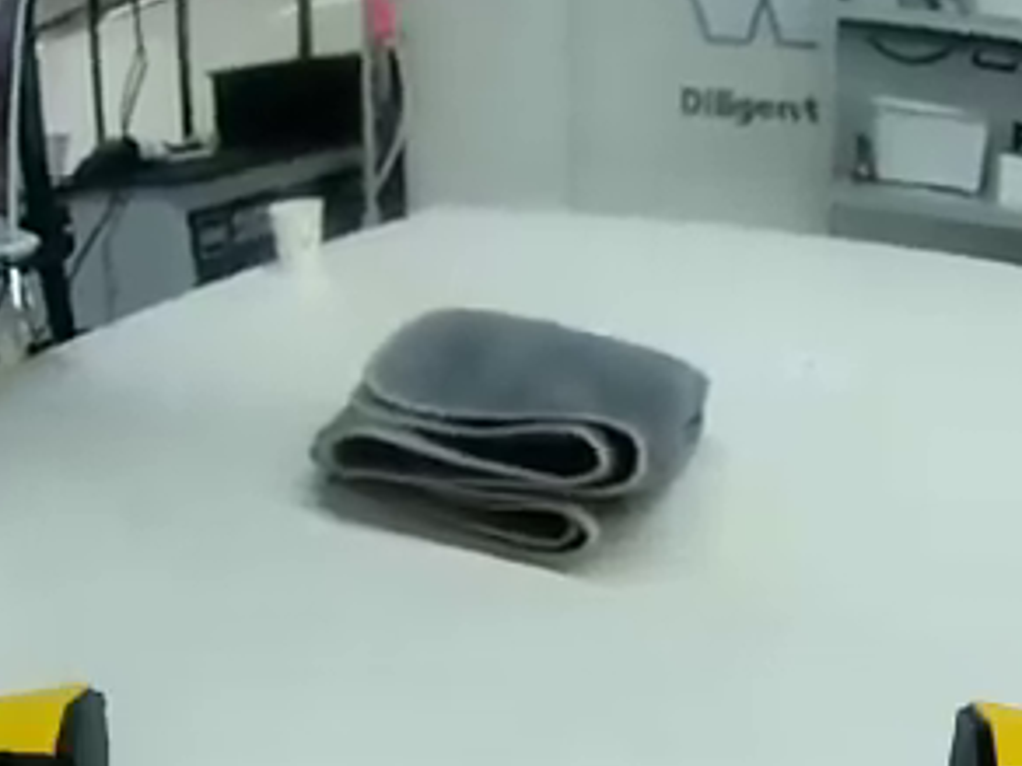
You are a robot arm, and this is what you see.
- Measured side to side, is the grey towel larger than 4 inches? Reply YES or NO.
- YES.
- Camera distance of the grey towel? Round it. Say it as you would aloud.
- Fourteen inches.
